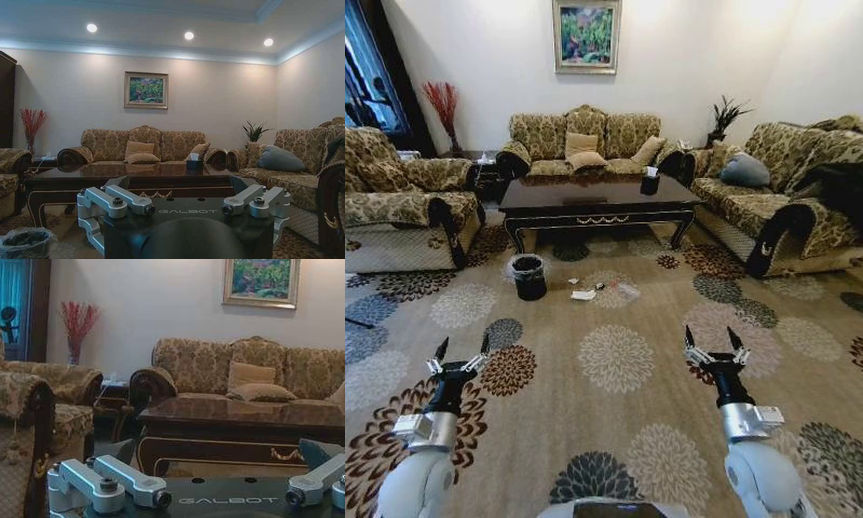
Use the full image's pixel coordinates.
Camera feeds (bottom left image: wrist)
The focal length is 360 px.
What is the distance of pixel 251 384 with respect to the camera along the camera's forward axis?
3079mm

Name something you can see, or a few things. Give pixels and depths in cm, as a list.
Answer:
- table [306,424]: 164.0 cm

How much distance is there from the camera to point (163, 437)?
1.699m

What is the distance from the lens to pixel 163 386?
295.1 cm

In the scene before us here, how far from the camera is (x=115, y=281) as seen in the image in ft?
12.533

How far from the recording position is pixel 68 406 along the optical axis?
7.057 feet

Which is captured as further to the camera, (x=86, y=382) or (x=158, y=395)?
(x=158, y=395)

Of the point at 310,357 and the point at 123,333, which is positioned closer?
the point at 310,357

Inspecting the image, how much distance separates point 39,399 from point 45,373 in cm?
84.4

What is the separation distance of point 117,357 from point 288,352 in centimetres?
177.7

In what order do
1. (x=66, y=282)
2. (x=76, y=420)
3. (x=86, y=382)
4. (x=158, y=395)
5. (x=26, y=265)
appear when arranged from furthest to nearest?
(x=66, y=282)
(x=26, y=265)
(x=158, y=395)
(x=86, y=382)
(x=76, y=420)

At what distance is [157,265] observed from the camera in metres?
3.789

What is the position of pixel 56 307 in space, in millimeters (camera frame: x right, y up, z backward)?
(-1219, 862, -3860)

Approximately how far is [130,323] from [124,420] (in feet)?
4.038

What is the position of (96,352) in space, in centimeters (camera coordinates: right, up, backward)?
(-80.0, 38.8, -386.9)

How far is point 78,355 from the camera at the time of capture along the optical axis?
12.376 ft

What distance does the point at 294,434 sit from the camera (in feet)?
5.425

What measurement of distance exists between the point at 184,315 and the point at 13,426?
8.708ft
